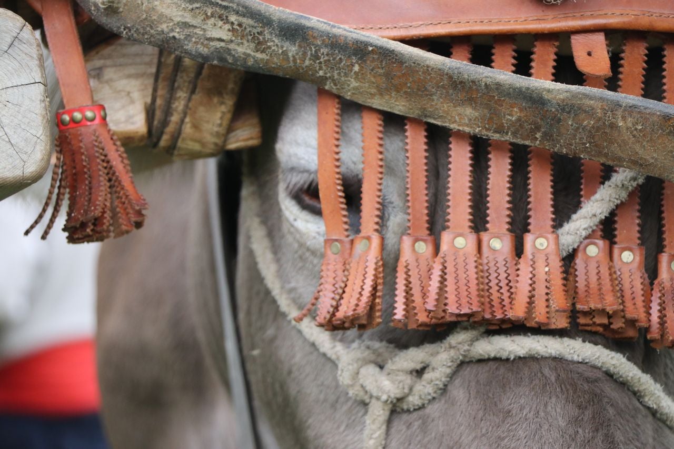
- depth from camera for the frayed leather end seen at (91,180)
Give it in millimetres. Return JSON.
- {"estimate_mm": 901}
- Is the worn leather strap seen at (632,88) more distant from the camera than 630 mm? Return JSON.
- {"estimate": true}
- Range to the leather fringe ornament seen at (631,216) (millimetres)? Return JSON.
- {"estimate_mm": 893}
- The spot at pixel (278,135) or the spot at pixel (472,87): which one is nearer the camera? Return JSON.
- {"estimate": "spot at pixel (472,87)"}
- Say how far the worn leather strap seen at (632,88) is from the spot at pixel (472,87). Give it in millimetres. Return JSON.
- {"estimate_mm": 125}
